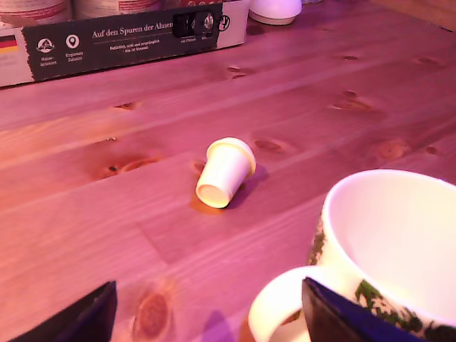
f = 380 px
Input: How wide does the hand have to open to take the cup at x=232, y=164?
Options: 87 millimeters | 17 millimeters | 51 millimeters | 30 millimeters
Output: 30 millimeters
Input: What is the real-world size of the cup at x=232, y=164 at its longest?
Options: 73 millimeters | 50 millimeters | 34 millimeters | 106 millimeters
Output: 50 millimeters
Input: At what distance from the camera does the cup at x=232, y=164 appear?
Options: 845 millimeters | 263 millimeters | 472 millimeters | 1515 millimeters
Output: 263 millimeters
